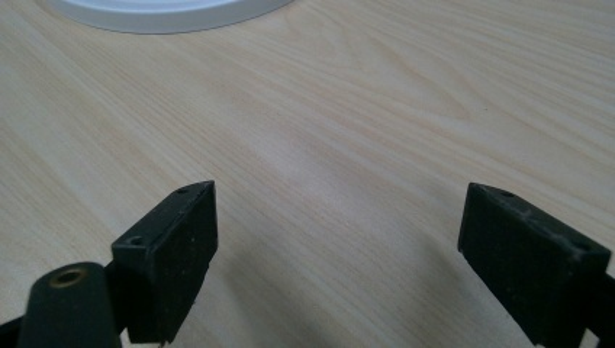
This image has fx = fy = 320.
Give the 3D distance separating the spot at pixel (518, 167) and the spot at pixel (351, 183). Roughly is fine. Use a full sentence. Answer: The 3D distance between the spot at pixel (518, 167) and the spot at pixel (351, 183) comes to 0.07 m.
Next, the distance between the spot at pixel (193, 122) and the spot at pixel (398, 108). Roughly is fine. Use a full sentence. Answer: The Euclidean distance from the spot at pixel (193, 122) to the spot at pixel (398, 108) measures 0.09 m.
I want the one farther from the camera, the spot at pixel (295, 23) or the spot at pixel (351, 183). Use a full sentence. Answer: Measured from the camera, the farther of the spot at pixel (295, 23) and the spot at pixel (351, 183) is the spot at pixel (295, 23).
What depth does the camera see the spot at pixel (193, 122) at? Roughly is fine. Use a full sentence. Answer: In camera coordinates, the spot at pixel (193, 122) has a depth of 0.14 m.
